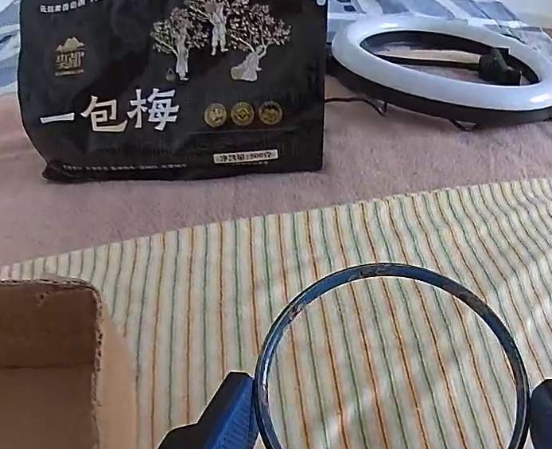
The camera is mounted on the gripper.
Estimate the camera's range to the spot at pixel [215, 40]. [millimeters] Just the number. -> 325
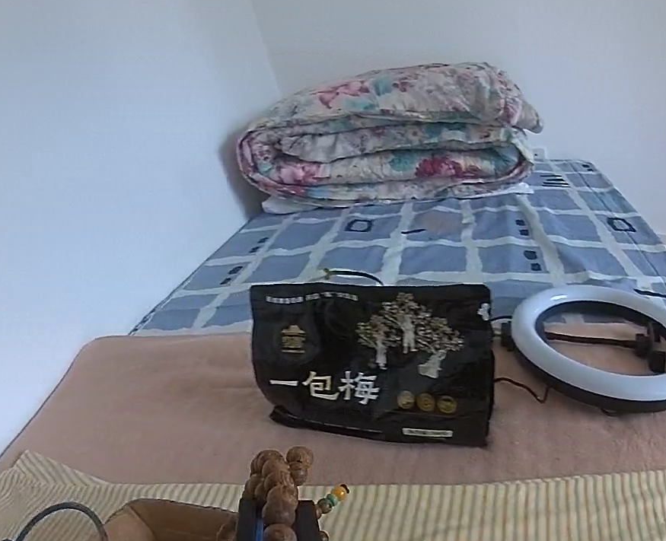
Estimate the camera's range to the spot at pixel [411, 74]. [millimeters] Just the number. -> 1062
